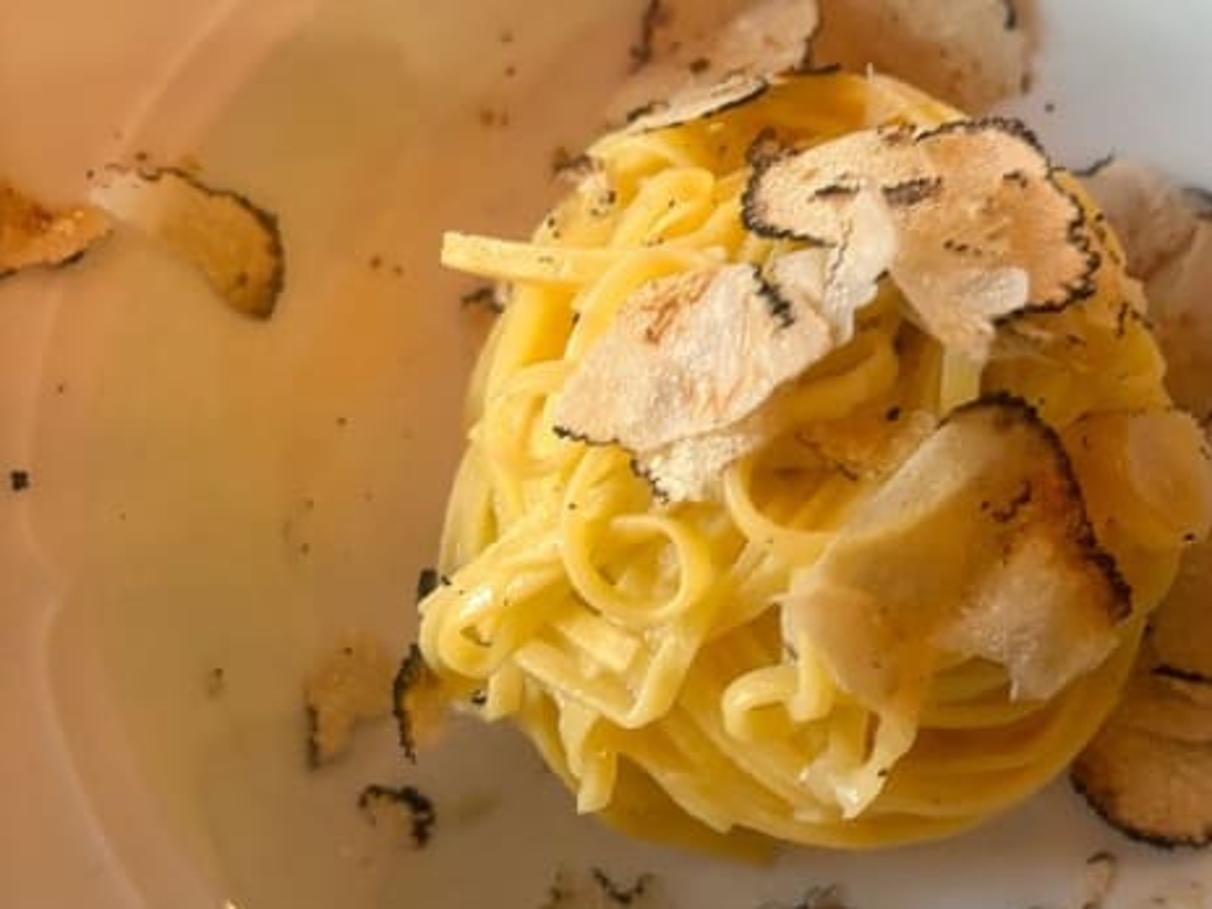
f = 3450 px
width across the tagliolini pasta (inches) = 3.3
width across the black truffle shaving seen at (254, 212) (inches) = 0.5
